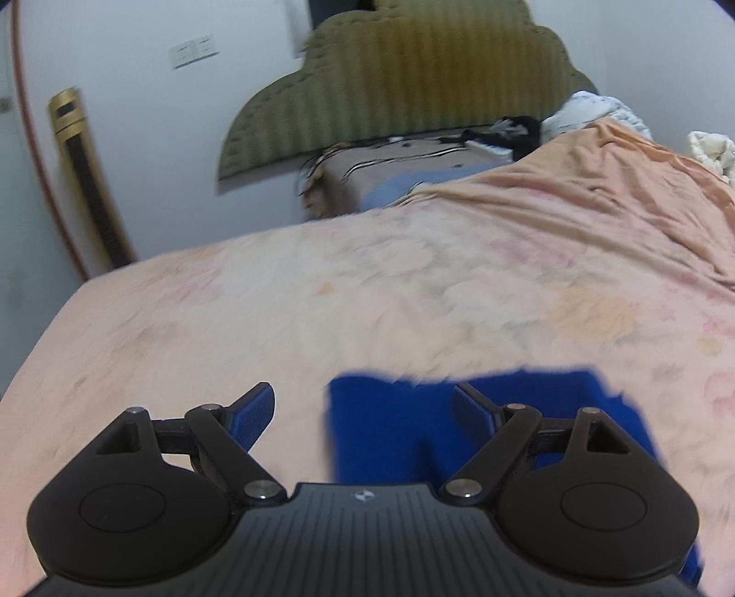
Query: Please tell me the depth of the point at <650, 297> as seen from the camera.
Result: roughly 0.295m
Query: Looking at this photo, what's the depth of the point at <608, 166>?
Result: roughly 0.485m
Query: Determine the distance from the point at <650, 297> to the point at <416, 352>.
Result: roughly 0.288m
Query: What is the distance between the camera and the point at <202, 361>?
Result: roughly 0.333m
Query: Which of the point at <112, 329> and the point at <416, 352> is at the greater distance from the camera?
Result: the point at <112, 329>
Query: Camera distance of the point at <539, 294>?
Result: roughly 0.341m
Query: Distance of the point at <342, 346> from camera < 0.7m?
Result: yes
